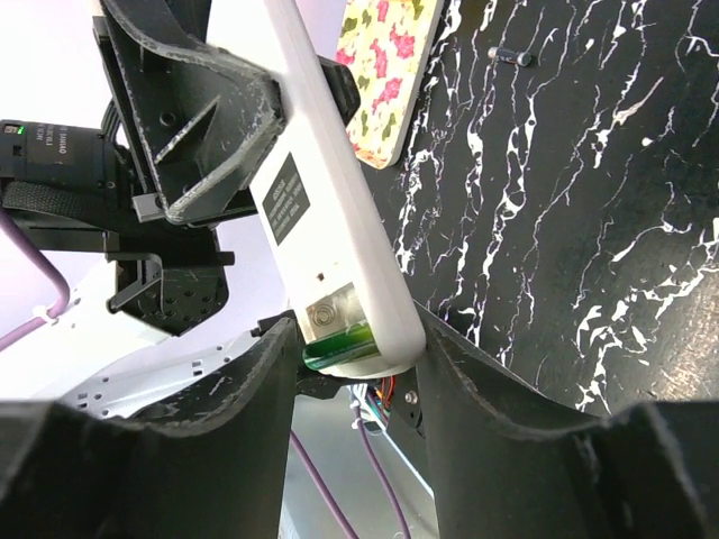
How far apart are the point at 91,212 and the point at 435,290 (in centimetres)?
31.9

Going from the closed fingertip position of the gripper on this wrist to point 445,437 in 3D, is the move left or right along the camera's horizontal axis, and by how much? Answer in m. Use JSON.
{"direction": "right", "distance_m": 0.019}

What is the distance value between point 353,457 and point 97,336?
394mm

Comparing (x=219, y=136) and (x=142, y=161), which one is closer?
(x=219, y=136)

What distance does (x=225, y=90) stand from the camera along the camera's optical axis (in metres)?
0.13

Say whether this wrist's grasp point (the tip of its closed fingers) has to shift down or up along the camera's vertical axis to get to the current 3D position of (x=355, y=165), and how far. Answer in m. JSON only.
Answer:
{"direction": "up", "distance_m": 0.049}

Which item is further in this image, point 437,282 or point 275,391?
point 437,282

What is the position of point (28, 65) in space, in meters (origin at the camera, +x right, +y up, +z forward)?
(-0.397, 0.247, 0.516)

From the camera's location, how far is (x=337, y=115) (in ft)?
0.40

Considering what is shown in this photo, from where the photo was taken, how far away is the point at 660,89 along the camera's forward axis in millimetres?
274

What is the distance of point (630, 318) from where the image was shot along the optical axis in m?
0.29

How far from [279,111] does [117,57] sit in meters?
0.10

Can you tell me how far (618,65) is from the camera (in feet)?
0.98

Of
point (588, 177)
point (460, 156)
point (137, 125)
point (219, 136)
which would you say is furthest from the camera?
point (460, 156)

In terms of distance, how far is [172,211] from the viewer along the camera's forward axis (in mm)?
164

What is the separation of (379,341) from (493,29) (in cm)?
38.7

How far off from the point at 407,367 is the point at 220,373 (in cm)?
4.9

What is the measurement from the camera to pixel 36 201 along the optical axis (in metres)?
0.22

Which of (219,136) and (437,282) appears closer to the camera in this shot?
(219,136)

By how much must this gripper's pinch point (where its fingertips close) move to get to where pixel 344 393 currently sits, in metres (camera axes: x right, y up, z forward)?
(-0.026, -0.149, 0.471)

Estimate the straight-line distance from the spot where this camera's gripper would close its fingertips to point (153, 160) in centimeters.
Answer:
10.2

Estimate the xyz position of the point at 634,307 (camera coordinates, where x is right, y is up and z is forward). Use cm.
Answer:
(17.7, -2.2, 28.6)

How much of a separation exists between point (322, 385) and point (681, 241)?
331 millimetres

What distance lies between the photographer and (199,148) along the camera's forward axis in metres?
0.17

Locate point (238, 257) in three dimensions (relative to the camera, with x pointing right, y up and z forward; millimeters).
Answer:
(-208, 28, 731)

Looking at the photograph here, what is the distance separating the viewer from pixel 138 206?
0.568ft

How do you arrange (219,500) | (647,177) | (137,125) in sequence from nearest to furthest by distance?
1. (219,500)
2. (137,125)
3. (647,177)
